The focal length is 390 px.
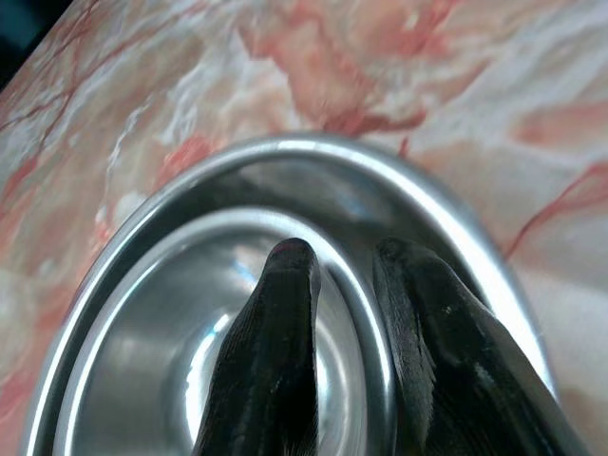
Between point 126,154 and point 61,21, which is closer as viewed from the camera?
point 126,154

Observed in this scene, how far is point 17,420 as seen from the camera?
0.724 feet

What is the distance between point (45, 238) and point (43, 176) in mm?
104

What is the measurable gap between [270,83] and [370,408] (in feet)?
0.70

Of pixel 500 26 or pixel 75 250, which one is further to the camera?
pixel 75 250

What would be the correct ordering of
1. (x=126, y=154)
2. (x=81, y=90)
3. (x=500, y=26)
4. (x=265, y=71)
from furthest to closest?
(x=81, y=90) → (x=126, y=154) → (x=265, y=71) → (x=500, y=26)

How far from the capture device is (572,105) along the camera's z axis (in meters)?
0.14

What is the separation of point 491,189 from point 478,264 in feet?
0.18

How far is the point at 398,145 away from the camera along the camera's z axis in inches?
6.89

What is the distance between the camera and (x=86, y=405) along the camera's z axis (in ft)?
0.45

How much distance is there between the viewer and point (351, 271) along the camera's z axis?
4.26 inches

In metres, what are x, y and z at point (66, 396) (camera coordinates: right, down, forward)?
(-0.089, 0.064, 0.141)

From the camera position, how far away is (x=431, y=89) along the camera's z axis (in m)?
0.18

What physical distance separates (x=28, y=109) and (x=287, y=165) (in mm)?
557

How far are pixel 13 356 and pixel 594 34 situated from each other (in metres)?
0.37

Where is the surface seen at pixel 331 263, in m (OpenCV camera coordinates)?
(0.008, 0.011, 0.113)

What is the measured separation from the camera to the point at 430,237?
0.373ft

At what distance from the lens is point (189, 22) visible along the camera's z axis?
367 millimetres

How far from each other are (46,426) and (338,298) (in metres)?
0.12

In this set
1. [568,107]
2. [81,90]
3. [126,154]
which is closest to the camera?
[568,107]

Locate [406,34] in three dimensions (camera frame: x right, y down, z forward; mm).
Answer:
(56, -105, 204)

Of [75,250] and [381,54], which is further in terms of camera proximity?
[75,250]

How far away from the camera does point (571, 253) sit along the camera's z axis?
118 mm
